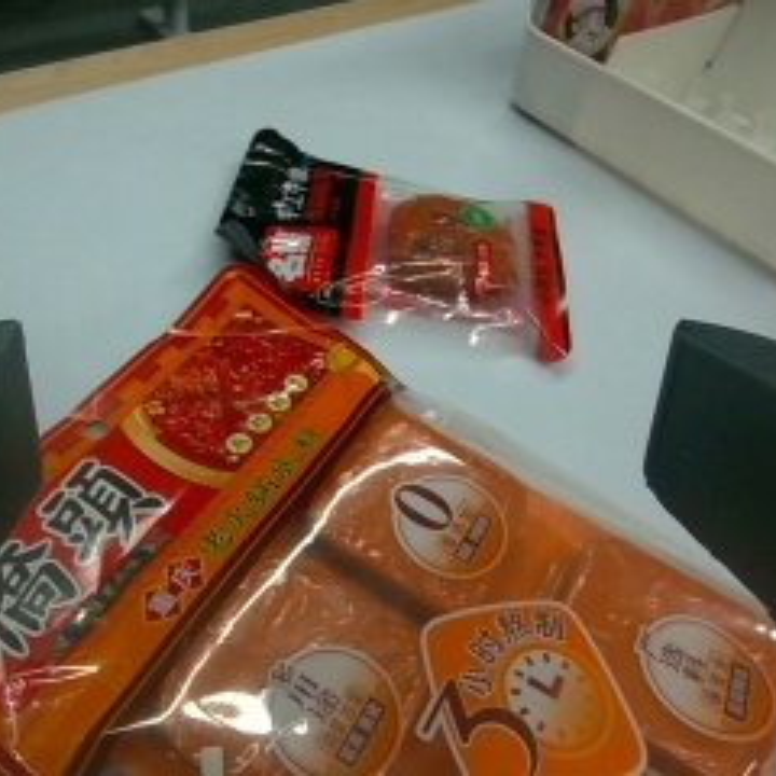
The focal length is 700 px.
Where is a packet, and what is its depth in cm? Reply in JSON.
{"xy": [370, 240], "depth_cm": 30.9}
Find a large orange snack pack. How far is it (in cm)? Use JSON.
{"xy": [302, 590], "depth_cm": 19.9}
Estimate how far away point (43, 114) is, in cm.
37.0
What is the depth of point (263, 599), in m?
0.20
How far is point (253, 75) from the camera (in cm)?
42.4
